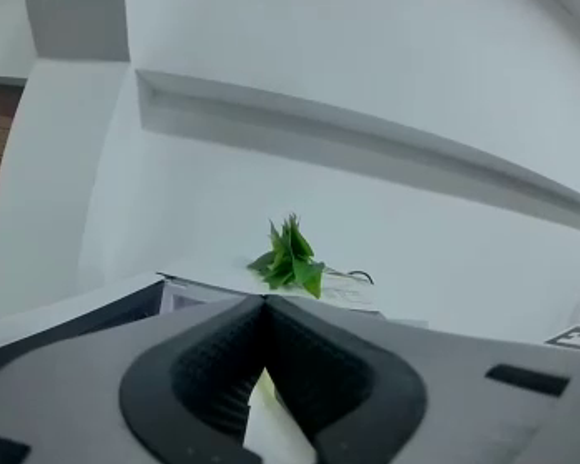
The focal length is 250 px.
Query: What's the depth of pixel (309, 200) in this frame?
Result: 84.2 cm
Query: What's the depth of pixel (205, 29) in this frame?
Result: 54.8 cm
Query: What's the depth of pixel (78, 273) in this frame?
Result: 54.7 cm
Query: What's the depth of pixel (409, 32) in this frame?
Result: 64.4 cm
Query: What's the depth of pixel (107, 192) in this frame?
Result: 60.8 cm
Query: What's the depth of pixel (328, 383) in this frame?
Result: 8.2 cm
